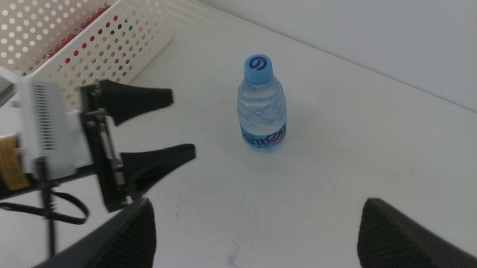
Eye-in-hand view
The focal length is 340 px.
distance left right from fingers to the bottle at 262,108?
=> Should be 0.9 in to the right.
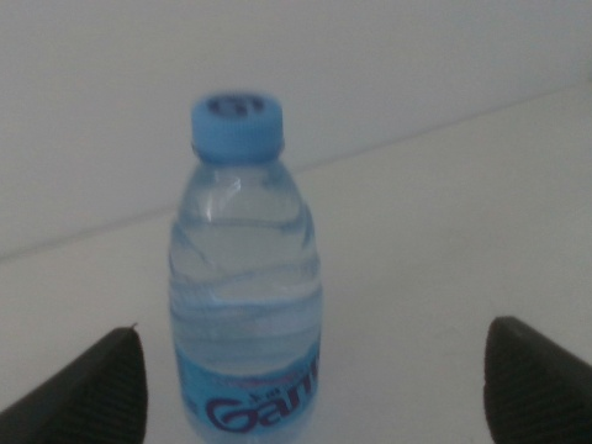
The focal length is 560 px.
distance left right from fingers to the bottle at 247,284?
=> Should be 0.9 in to the left.
